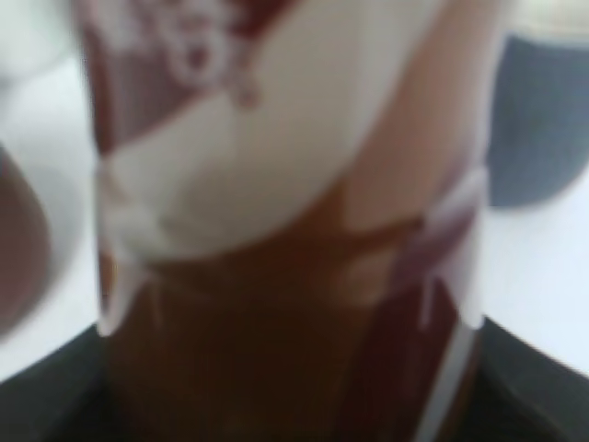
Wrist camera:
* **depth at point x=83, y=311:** 174 mm
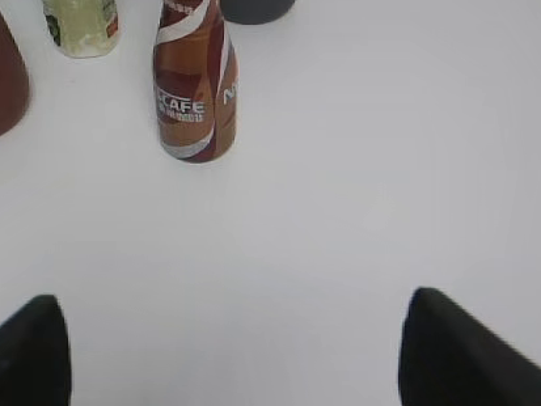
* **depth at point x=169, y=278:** 388 mm
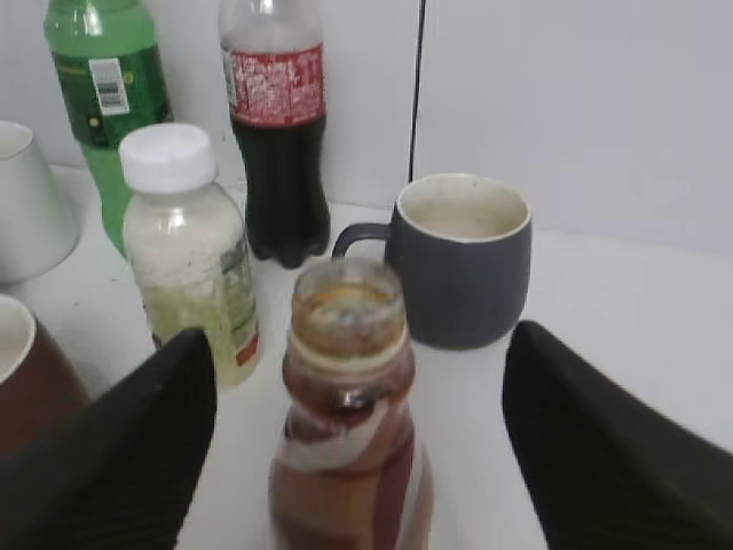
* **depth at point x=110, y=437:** 78 mm
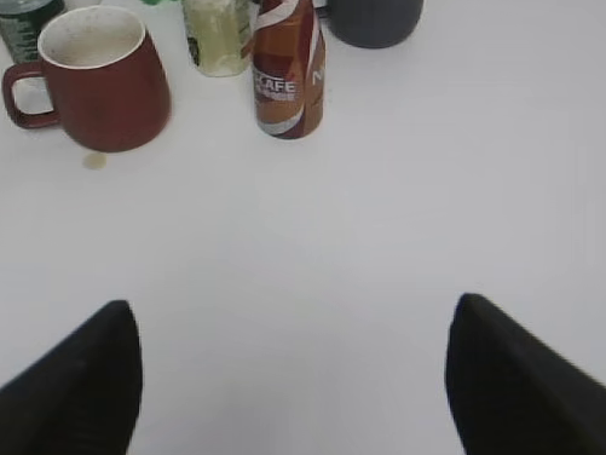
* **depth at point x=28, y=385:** 86 mm
